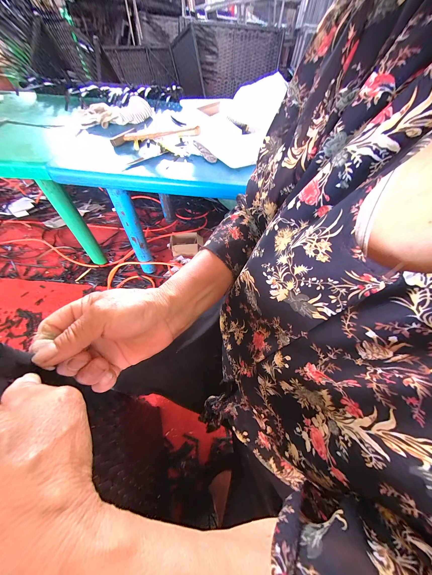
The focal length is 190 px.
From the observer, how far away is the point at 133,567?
7.0 centimetres

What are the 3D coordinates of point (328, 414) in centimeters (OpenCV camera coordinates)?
(8.2, 9.2, 14.1)

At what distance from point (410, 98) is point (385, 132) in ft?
0.047

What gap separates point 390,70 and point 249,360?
0.232 m

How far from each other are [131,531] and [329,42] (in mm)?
314

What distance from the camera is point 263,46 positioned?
59.71 inches

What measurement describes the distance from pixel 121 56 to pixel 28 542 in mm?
2380

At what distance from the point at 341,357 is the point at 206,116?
775 millimetres

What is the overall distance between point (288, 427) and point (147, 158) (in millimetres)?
656

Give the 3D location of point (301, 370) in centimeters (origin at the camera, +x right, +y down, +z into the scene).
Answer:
(6.5, 6.4, 14.8)

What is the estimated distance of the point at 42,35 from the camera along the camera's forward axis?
0.922 meters

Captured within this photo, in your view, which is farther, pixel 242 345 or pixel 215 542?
pixel 242 345

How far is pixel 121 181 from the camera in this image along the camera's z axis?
0.489 m

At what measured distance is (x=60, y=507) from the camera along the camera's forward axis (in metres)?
0.073

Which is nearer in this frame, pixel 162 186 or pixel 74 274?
pixel 162 186

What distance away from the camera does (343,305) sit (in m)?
0.131

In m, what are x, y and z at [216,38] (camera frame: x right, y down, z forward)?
(0.007, -1.881, 1.466)

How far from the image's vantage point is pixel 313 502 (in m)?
0.157

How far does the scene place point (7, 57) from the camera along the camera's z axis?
84.0 centimetres

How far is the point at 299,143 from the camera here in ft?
0.523

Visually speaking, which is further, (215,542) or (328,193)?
(328,193)

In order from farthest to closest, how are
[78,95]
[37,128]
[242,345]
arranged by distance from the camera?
1. [78,95]
2. [37,128]
3. [242,345]

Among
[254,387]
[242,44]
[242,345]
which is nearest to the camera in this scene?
[254,387]
